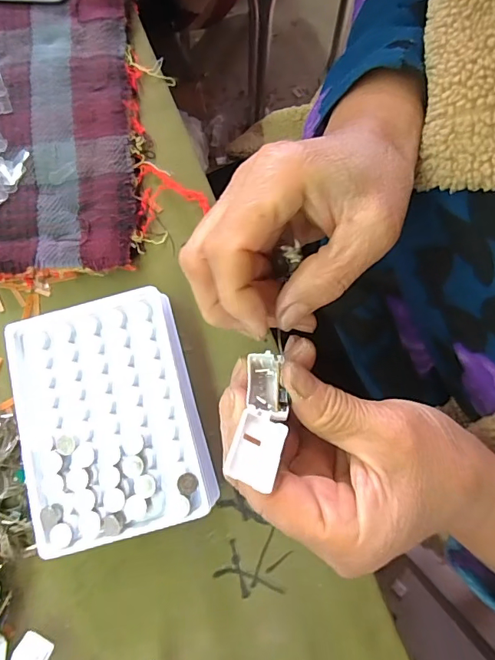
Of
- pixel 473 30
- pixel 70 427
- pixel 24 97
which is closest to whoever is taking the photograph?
pixel 473 30

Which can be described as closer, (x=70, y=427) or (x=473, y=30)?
(x=473, y=30)

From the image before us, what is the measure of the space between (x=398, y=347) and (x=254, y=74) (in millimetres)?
846

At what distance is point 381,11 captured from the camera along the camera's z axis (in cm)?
27.0

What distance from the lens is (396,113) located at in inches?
8.92

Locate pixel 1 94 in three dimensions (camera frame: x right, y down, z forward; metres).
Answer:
(-0.177, -0.171, 0.297)

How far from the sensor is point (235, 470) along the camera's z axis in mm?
181

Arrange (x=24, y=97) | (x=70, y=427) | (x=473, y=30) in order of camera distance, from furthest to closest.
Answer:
(x=24, y=97) → (x=70, y=427) → (x=473, y=30)

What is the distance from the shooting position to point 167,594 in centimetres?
28.5

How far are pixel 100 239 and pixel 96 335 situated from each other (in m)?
0.064

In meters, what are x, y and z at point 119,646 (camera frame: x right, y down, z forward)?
(-0.075, 0.174, 0.281)

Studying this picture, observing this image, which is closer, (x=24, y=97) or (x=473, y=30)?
(x=473, y=30)

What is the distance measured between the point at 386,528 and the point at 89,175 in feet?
0.865

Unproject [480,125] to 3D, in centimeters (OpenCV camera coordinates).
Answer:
(10.6, -9.7, 20.8)

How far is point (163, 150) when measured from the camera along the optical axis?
31.2 cm

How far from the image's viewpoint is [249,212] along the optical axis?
17.4 cm

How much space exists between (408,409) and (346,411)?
0.028 m

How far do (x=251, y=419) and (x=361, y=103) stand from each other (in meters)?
0.173

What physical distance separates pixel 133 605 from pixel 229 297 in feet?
0.672

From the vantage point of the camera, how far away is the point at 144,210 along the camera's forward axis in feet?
1.004

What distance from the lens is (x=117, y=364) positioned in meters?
0.271

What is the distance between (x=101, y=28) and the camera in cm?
30.8

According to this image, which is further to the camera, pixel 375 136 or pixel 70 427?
pixel 70 427
